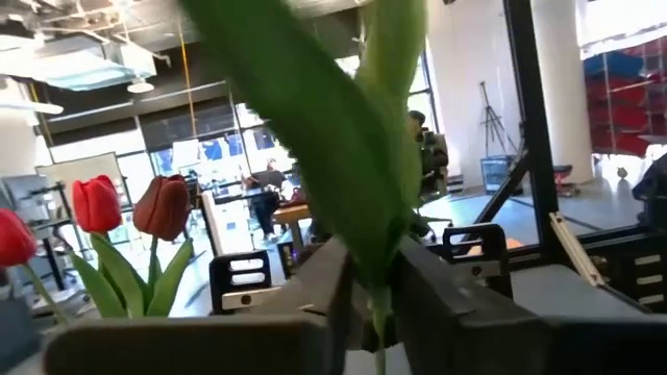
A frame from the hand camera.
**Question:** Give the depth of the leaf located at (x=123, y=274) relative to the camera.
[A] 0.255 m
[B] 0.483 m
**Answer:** [A]

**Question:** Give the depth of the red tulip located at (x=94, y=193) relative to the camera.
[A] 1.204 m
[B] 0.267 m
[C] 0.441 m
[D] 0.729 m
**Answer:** [B]

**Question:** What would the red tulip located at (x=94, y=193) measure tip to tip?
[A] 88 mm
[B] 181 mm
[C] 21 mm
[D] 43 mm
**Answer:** [D]

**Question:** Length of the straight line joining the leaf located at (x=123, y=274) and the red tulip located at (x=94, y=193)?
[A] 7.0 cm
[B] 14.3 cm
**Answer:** [A]

